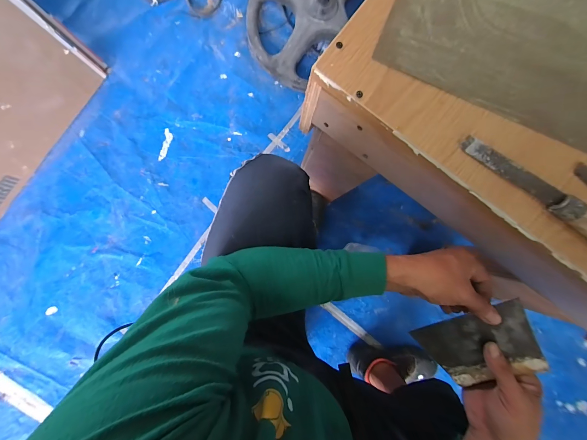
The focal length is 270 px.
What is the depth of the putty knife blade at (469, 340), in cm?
38.2
